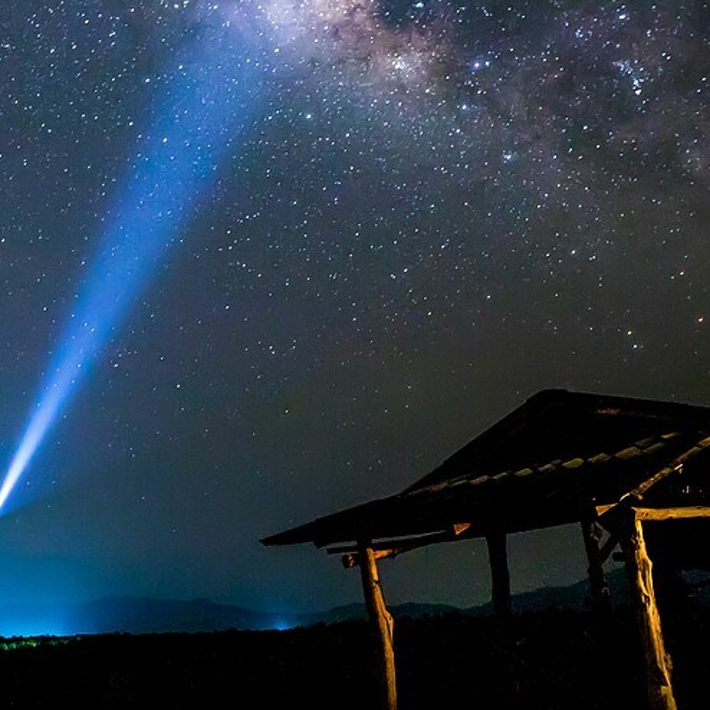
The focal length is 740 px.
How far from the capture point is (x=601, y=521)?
790cm

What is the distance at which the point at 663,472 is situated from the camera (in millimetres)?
8018

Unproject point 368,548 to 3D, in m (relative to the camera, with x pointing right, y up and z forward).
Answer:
(0.18, -2.69, 10.41)

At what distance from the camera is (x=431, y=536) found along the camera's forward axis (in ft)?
34.1

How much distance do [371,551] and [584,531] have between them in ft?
10.6

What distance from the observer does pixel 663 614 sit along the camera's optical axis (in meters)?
13.3

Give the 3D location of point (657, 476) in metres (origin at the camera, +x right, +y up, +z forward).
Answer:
(3.17, -1.27, 7.98)

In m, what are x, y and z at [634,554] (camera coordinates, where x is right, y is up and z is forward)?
(2.90, -2.07, 7.93)

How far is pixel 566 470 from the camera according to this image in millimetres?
8336

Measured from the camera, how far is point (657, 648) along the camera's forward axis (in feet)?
26.0

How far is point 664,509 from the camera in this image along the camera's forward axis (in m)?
8.15

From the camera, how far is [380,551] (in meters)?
10.6

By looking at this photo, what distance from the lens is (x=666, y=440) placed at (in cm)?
873
